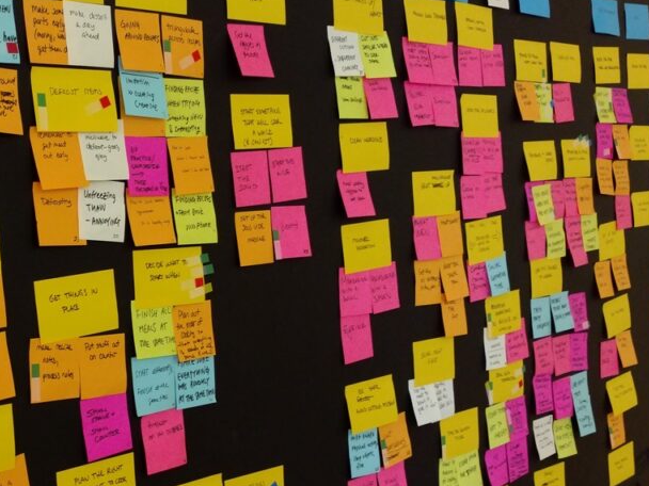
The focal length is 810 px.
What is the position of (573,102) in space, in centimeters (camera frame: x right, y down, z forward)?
(50, -28, 166)

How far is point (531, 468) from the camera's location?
1595mm

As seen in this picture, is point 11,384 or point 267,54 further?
point 267,54

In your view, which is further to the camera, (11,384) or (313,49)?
(313,49)

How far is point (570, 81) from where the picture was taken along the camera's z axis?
5.40 ft

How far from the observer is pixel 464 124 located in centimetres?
144

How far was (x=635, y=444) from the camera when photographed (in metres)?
1.85

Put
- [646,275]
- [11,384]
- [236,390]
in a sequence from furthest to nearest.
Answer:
[646,275] > [236,390] > [11,384]

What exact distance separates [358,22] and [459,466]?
30.8 inches

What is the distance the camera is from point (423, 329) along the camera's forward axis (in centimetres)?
139

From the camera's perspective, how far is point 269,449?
1184 mm

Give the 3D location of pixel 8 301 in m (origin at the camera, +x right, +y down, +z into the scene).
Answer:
(-0.37, 0.07, 0.93)

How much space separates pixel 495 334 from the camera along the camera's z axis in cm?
151

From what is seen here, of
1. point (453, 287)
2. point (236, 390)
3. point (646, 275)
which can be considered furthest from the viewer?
point (646, 275)

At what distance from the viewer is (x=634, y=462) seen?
1.85 metres

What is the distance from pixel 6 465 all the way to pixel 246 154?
51 centimetres

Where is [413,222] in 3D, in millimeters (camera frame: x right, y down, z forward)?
(147, -34, 1362)

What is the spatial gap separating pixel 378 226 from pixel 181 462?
0.48m

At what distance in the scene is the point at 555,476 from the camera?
5.40ft

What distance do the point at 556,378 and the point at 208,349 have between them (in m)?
0.83

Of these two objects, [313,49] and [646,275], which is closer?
[313,49]

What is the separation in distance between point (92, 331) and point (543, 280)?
932 mm

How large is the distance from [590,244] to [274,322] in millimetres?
810
